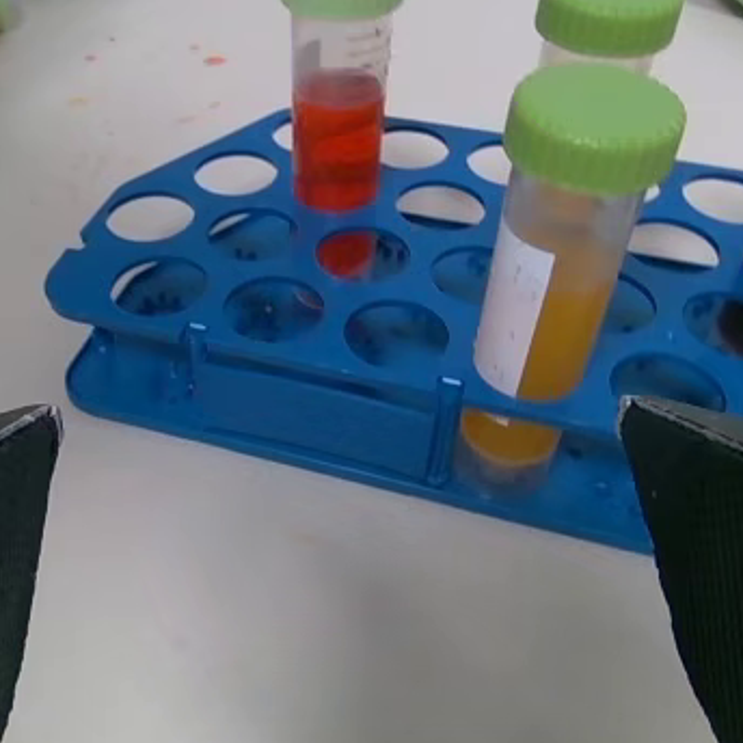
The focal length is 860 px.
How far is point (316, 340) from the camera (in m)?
0.226
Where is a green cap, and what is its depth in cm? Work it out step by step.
Position in the image: (597, 128)
Edge pixels: (512, 100), (676, 155)
Apparent size = √((676 − 512)² + (155 − 100)²) = 173 px
Actual size ≈ 3.3 cm
Depth = focal length × actual size / apparent size = 860 × 3.3 / 173 = 16.4 cm
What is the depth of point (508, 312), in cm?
19.6
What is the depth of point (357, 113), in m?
0.247
